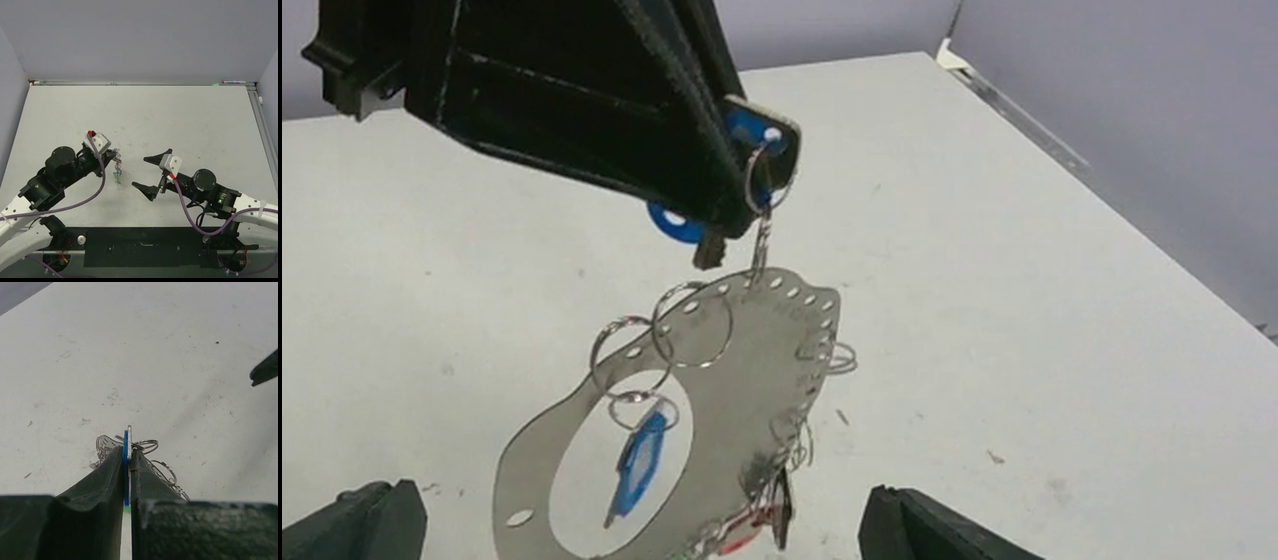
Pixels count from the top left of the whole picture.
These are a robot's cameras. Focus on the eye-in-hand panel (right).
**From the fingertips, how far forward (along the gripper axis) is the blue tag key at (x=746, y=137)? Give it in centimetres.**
I'd say 9 centimetres.

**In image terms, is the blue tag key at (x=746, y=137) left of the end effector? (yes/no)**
no

